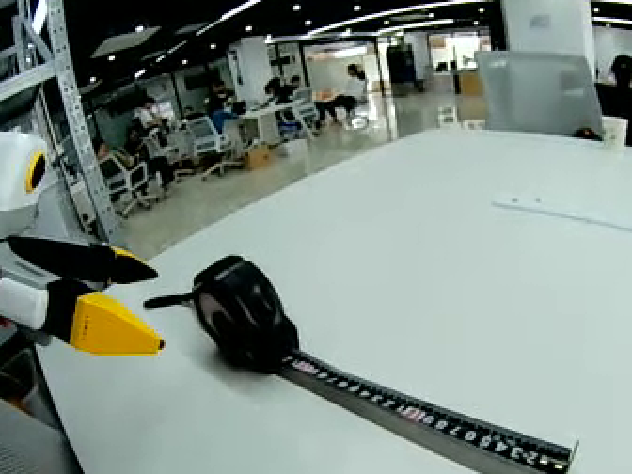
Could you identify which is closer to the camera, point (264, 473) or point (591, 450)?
point (591, 450)

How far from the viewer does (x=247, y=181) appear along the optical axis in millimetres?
4164

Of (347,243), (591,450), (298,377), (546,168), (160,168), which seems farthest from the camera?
(160,168)

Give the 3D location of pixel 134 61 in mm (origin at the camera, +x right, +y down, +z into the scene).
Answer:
(-2854, -2801, 5303)

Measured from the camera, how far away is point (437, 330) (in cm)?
30.8

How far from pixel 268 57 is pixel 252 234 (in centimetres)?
558.0

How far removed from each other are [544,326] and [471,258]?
13.3cm

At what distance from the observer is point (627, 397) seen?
0.19m

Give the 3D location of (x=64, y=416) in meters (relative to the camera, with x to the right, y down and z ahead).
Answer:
(-0.268, 0.165, 0.321)

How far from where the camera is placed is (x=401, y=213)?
555 millimetres

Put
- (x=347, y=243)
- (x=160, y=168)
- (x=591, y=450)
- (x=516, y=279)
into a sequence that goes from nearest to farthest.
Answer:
(x=591, y=450)
(x=516, y=279)
(x=347, y=243)
(x=160, y=168)

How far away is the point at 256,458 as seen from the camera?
23.3cm

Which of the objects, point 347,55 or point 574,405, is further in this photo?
point 347,55

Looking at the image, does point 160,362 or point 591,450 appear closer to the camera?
point 591,450

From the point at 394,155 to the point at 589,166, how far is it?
1.411 feet

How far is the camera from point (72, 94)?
87.7 centimetres

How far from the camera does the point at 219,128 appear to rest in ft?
17.42

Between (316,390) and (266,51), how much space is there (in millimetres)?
6009

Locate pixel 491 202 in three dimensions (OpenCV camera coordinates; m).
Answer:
(0.249, -0.057, 0.534)

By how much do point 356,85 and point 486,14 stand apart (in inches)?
83.27

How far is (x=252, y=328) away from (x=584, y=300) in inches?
11.33

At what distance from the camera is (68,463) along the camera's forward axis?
26.8cm

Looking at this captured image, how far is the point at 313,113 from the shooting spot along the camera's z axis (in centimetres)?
520.5
